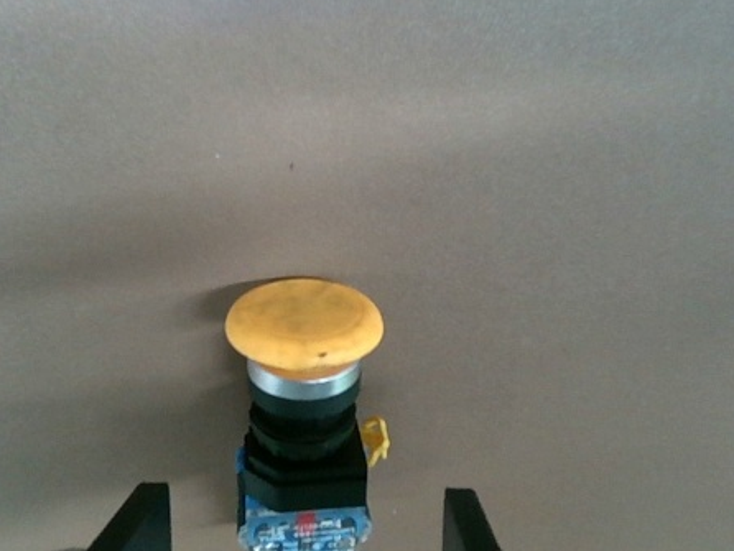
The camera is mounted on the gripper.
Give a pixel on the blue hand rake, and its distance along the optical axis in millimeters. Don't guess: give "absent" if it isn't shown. absent
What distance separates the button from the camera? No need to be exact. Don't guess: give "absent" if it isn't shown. 156 millimetres.
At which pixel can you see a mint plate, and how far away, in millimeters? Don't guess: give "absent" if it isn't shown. absent
